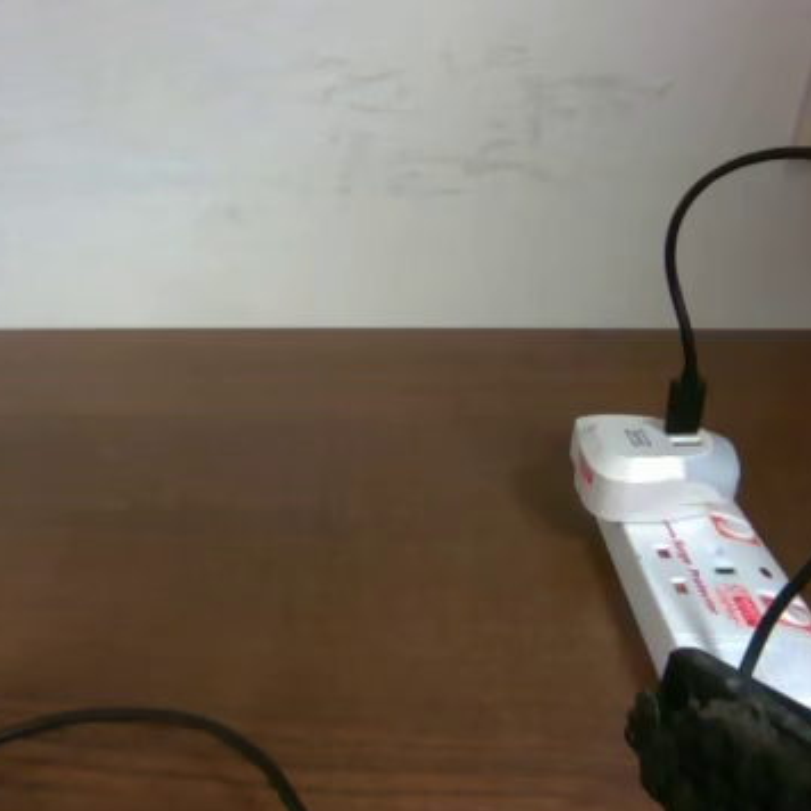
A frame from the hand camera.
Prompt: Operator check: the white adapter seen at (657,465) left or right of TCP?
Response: Right

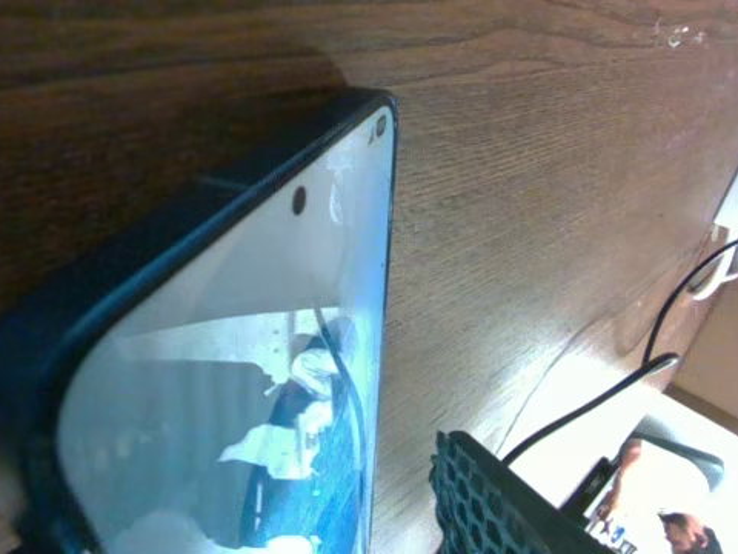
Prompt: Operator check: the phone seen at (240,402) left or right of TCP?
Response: Left

